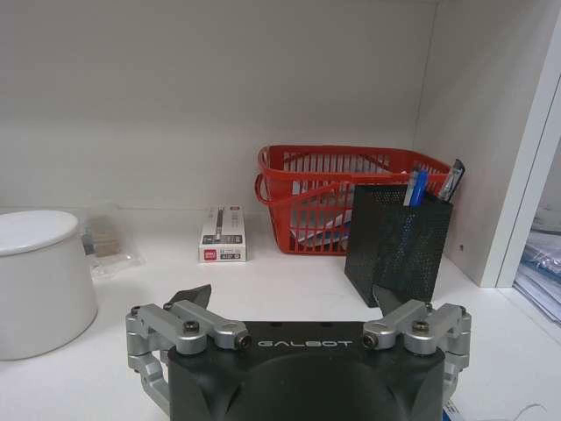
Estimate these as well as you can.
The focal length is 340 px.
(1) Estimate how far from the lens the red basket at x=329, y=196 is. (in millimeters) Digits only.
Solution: 394
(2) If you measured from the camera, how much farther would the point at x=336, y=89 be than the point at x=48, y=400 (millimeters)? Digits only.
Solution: 292
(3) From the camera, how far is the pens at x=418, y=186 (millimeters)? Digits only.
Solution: 360
